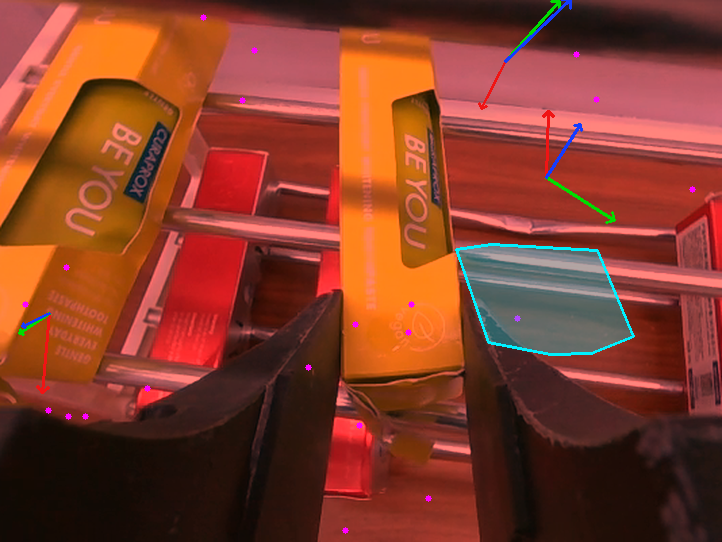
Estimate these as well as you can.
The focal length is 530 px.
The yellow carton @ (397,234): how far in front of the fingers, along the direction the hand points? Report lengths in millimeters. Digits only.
19
